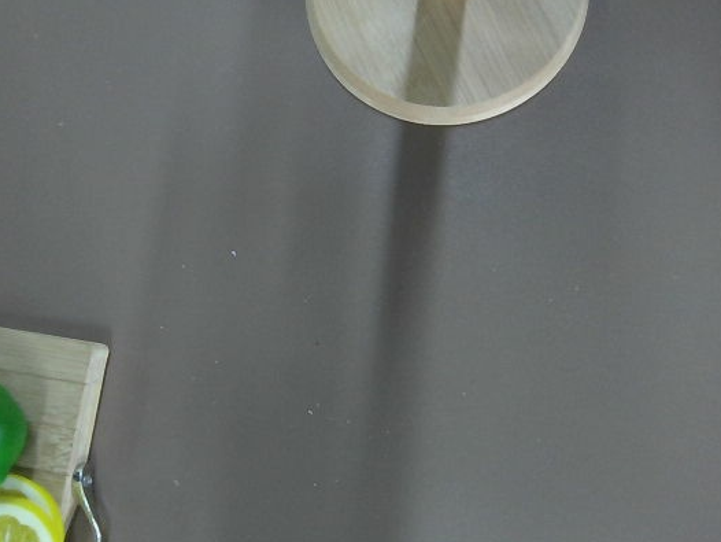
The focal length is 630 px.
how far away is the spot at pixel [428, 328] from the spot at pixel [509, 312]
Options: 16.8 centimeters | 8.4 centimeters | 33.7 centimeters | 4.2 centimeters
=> 4.2 centimeters
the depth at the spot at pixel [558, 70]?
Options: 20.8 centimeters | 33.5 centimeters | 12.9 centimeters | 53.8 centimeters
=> 33.5 centimeters
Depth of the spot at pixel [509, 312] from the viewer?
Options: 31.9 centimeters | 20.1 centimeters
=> 31.9 centimeters
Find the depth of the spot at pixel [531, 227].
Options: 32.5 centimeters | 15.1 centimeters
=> 32.5 centimeters
